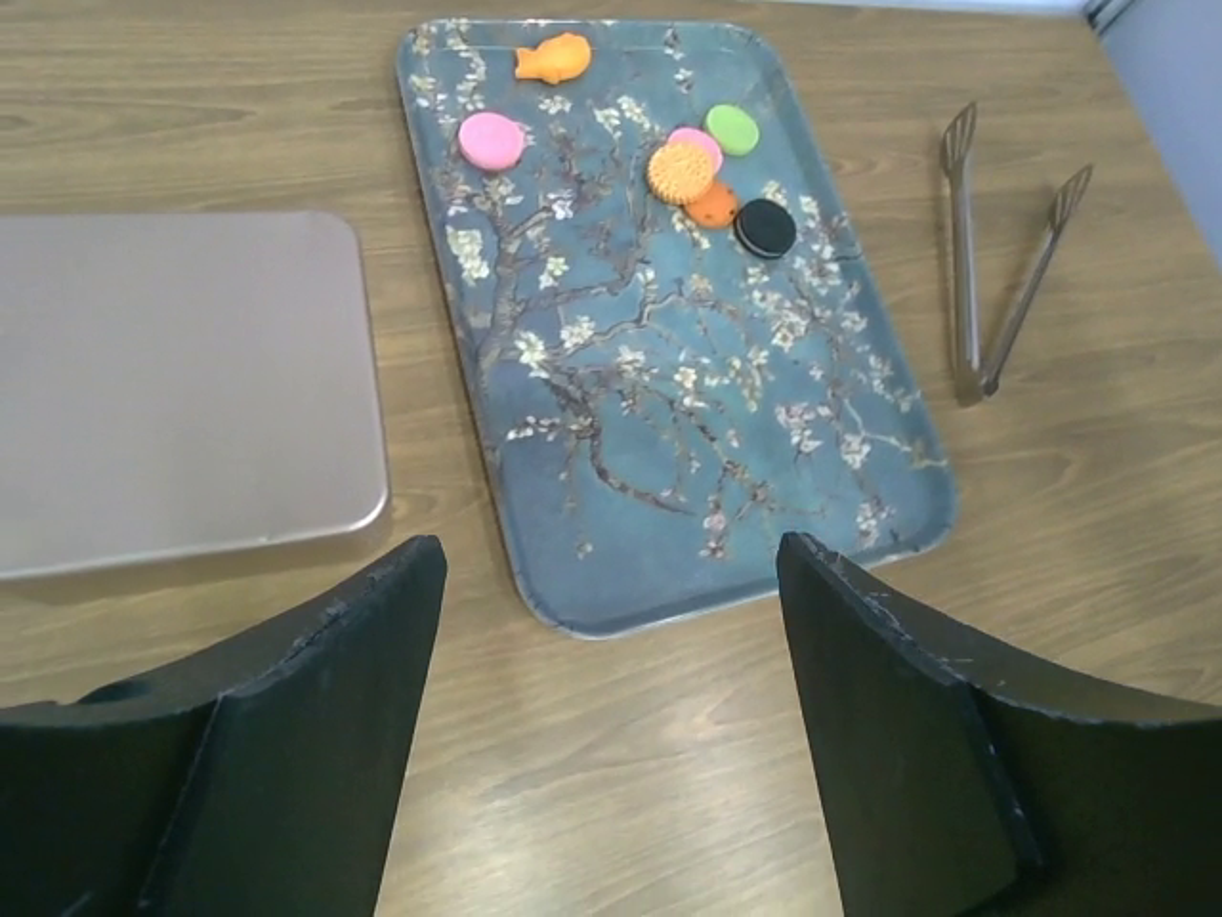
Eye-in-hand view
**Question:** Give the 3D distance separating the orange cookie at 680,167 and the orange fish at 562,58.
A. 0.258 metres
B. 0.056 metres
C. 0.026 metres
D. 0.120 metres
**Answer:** D. 0.120 metres

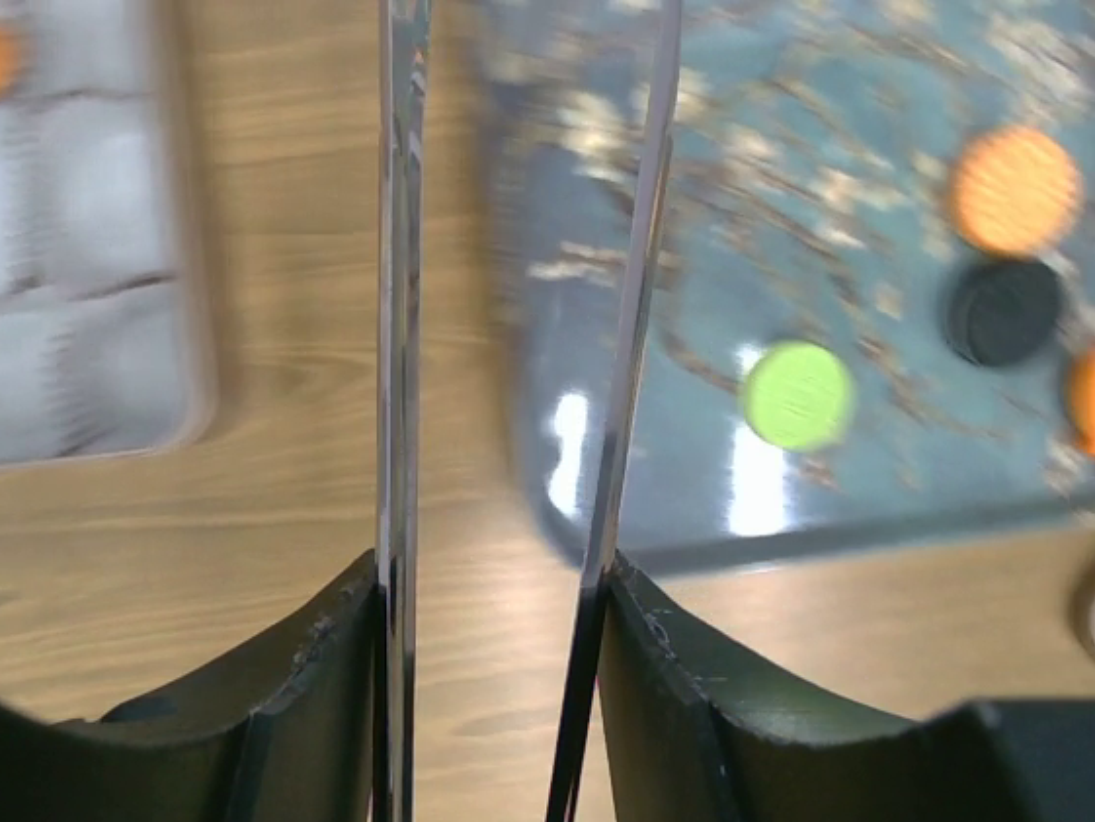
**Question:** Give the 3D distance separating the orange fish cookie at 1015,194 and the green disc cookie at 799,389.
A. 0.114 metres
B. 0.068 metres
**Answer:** A. 0.114 metres

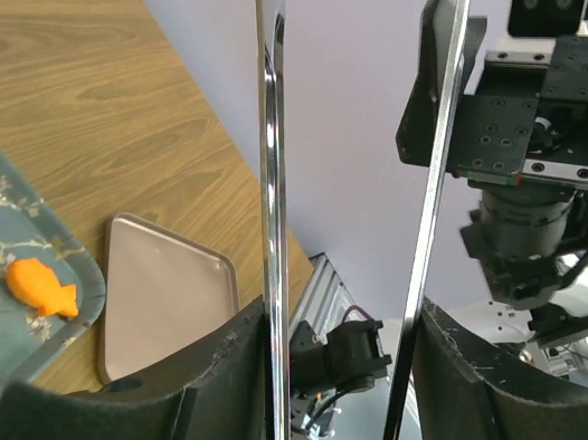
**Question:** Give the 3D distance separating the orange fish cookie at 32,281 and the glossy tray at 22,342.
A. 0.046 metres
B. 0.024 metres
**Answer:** A. 0.046 metres

